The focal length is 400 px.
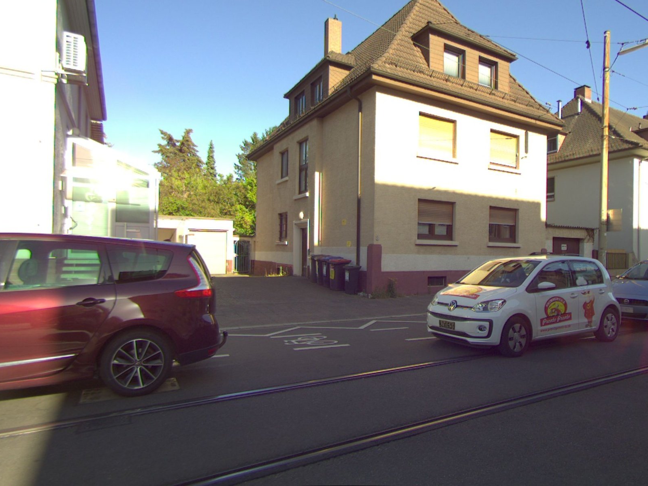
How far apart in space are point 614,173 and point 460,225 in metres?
12.9

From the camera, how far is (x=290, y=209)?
18.4 metres

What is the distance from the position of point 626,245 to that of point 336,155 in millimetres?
16944

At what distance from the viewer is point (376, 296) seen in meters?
12.1

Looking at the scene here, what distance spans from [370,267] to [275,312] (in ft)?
14.4

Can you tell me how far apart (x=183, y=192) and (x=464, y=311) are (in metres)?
39.5

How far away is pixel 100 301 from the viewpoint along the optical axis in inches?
159

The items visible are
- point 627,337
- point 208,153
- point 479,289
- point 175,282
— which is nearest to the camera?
point 175,282

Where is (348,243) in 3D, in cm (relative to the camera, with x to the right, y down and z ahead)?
(90, 2, 1423)

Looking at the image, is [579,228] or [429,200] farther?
[579,228]

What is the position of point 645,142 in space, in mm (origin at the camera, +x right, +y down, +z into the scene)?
(16593, -4997, 19643)

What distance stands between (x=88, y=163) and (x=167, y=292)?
29.5 feet

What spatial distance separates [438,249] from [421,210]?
1519 mm

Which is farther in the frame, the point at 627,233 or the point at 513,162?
the point at 627,233

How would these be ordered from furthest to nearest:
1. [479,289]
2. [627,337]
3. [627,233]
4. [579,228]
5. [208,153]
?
[208,153] > [627,233] > [579,228] > [627,337] > [479,289]

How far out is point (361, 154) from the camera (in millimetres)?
13615

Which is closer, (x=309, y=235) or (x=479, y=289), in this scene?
(x=479, y=289)

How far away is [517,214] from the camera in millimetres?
16256

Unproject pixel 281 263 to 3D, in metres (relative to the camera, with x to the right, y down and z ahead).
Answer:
(-2.03, 0.96, 19.27)

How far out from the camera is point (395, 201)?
13.4 m

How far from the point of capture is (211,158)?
207ft

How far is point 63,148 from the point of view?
11.2m

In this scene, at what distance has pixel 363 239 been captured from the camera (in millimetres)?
13339
